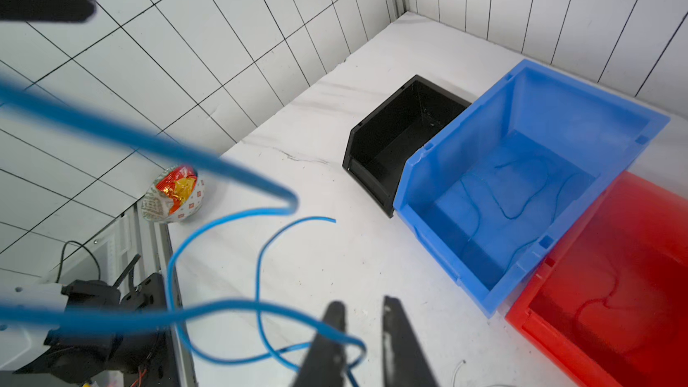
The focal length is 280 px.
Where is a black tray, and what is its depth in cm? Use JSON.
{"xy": [420, 108], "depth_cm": 48.5}
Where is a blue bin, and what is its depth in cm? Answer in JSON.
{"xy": [502, 180], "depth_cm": 39.0}
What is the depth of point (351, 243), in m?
0.408
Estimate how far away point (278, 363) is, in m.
0.349
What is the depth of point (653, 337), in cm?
26.4
